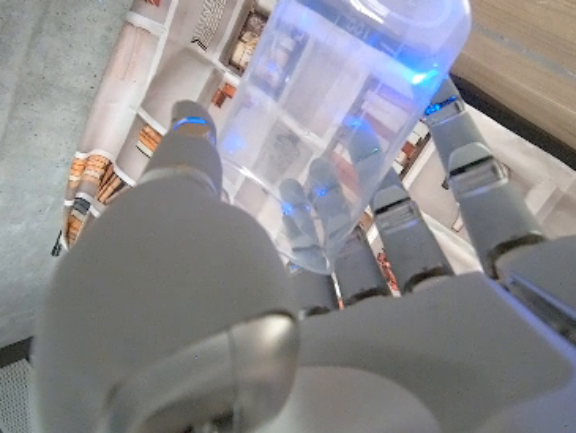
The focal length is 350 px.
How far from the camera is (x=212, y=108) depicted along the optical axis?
0.806 m

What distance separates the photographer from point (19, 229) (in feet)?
3.718

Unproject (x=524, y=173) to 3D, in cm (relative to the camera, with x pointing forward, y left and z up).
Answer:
(58.2, -38.4, 6.5)

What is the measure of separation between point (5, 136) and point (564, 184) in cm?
127.6

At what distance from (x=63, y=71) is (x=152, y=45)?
0.303 m

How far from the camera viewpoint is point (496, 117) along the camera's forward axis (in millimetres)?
628

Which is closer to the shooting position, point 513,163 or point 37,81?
point 513,163

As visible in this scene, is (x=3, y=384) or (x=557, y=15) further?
(x=3, y=384)

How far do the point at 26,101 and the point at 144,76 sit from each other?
1.125 ft

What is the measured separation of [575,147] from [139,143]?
0.910 meters

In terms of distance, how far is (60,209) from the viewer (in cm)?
122.2

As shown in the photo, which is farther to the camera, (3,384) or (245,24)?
(3,384)

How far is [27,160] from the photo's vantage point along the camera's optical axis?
1018 mm

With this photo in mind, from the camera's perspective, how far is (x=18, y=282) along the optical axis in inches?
49.59

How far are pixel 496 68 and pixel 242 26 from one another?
0.519 m

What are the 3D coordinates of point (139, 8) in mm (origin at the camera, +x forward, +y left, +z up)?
(824, 359, 460)

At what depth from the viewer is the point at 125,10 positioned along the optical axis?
3.242 feet

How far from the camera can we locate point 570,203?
0.564m

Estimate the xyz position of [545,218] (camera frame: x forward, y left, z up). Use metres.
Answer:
(0.580, -0.414, -0.003)

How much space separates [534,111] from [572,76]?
6.56 inches

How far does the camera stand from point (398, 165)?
2.099ft

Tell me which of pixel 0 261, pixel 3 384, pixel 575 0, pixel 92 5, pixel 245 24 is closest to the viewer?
pixel 575 0

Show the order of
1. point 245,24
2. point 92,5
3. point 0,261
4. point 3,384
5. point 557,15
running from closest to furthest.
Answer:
1. point 557,15
2. point 245,24
3. point 92,5
4. point 0,261
5. point 3,384
